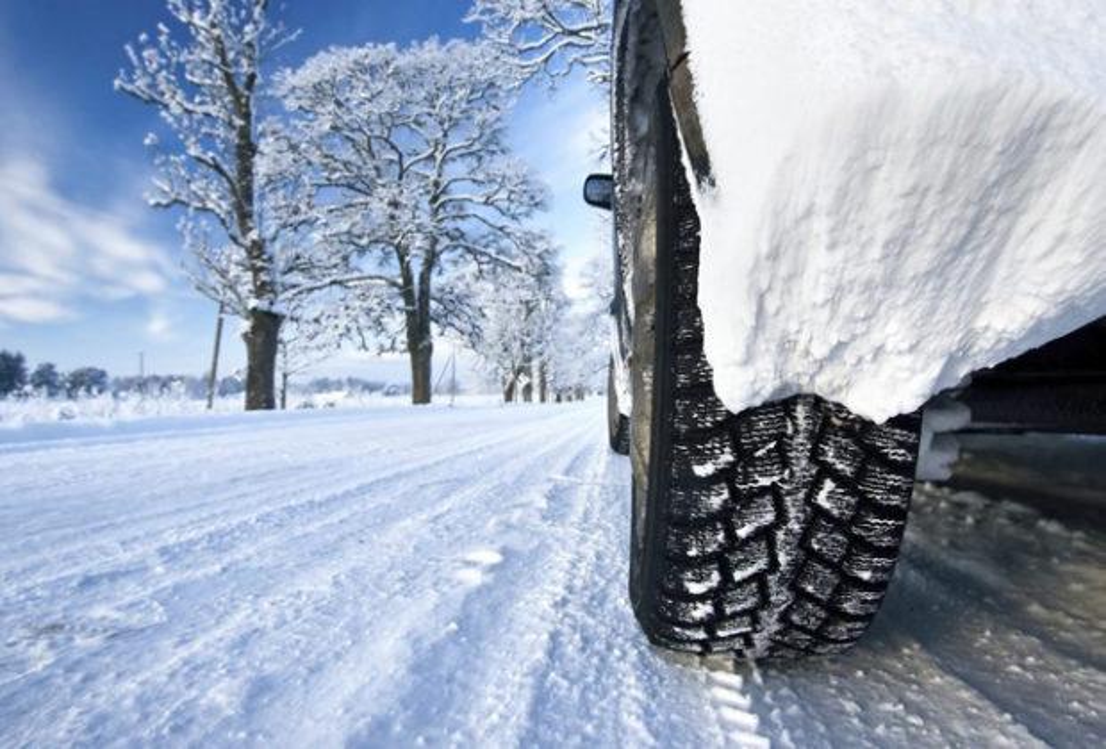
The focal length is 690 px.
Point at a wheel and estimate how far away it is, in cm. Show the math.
Pixel: (742, 477)
Edge pixels: (657, 97), (812, 653)
Size in the image = √((812 - 657)² + (653 - 97)²) = 577 px
True size ≈ 50.0 cm
Distance from the camera = focal length × true size / size in the image = 690 × 50.0 / 577 = 59.8 cm
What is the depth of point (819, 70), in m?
0.414
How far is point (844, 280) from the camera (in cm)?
46.7
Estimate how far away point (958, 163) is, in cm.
41.5
